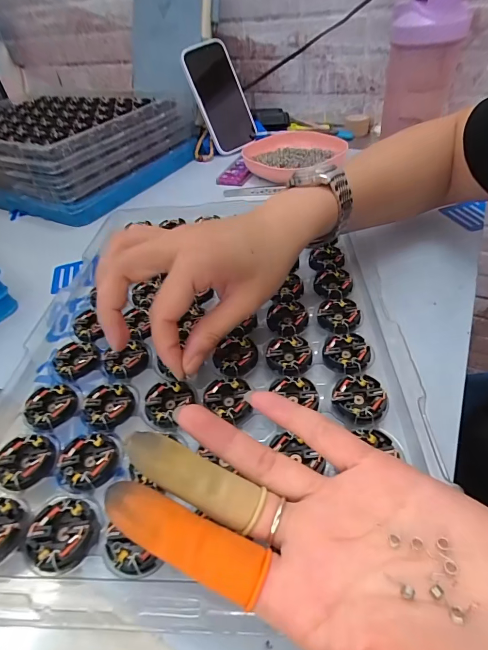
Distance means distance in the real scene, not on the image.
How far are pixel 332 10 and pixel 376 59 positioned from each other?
0.307ft

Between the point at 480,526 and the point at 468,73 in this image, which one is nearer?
the point at 480,526

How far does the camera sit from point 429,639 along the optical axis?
10.6cm

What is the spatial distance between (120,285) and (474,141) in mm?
293

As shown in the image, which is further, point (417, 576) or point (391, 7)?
point (391, 7)

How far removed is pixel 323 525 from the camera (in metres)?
0.134

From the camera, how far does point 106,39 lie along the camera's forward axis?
2.360ft

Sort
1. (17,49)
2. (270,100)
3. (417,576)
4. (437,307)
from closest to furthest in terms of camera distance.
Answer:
(417,576)
(437,307)
(270,100)
(17,49)

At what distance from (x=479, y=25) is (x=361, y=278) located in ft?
1.391

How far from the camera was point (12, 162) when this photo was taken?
0.432 m

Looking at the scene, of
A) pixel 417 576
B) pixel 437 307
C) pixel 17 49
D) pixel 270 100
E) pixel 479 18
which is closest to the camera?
pixel 417 576

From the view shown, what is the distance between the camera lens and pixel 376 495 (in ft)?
0.463

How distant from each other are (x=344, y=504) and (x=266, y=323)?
0.157 metres

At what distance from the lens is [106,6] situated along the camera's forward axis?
67.5 cm

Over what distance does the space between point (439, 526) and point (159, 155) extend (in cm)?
55.6

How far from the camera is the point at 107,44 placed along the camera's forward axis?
0.722 meters

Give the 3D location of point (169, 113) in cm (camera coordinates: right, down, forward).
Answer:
(-11.1, -31.7, 53.0)

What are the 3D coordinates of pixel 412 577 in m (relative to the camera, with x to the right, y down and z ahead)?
(0.058, 0.087, 0.121)

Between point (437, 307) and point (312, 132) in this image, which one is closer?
point (437, 307)

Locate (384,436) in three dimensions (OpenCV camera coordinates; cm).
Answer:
(7.9, 6.3, 19.9)

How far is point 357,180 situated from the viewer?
0.291 m

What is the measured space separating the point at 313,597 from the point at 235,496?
43 millimetres

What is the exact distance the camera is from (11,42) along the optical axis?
2.676 ft
